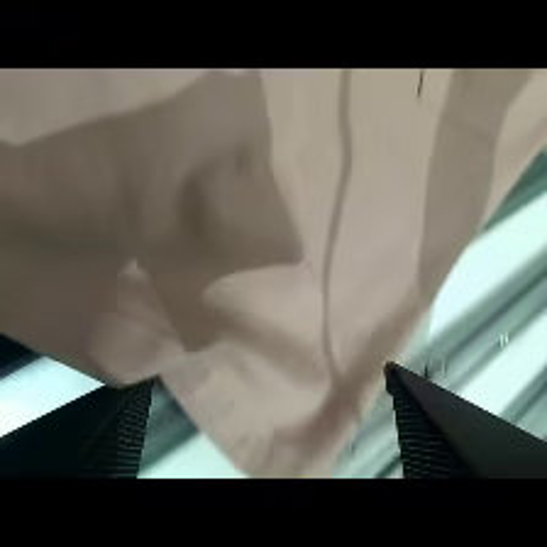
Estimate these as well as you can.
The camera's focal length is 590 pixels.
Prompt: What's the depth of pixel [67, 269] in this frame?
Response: 0.148 metres

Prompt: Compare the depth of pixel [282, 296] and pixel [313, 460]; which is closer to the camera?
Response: pixel [282, 296]

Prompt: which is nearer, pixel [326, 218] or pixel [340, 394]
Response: pixel [326, 218]

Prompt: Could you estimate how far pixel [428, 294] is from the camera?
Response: 0.273 metres

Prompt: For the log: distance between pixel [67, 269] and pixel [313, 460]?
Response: 0.155 metres

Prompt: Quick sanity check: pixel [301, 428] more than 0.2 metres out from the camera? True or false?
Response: true

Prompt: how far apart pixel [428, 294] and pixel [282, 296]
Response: 0.099 metres

